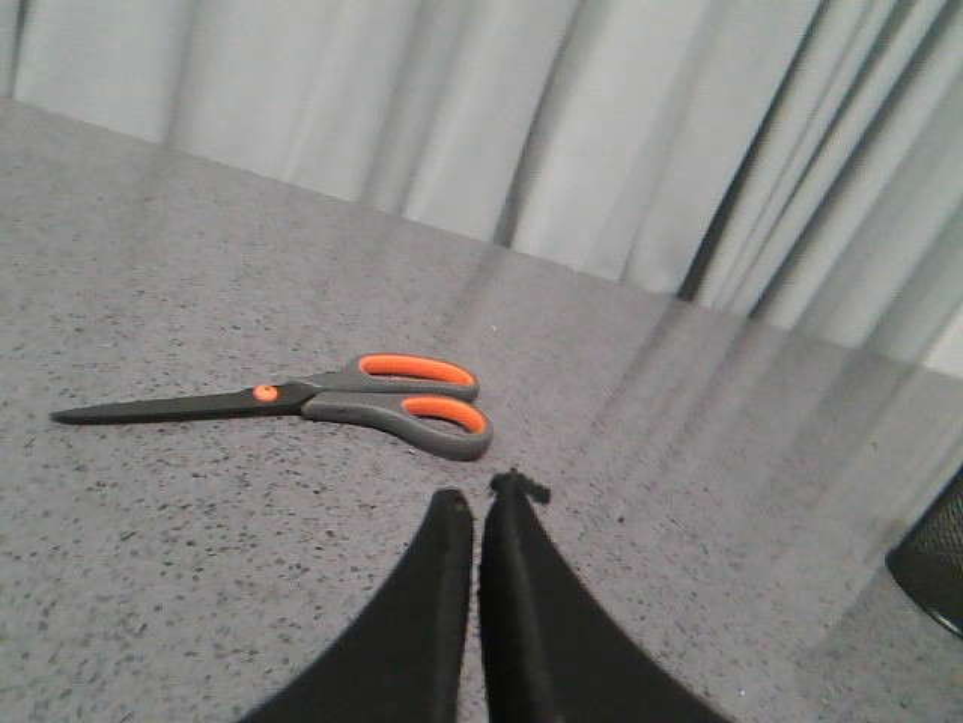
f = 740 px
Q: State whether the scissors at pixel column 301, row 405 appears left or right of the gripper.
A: left
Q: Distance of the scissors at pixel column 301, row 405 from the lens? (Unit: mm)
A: 330
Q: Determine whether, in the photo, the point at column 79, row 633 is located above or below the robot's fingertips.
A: below
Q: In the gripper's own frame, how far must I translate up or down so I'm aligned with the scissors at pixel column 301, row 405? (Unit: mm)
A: 75 down
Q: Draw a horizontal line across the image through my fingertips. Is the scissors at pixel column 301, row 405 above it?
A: yes
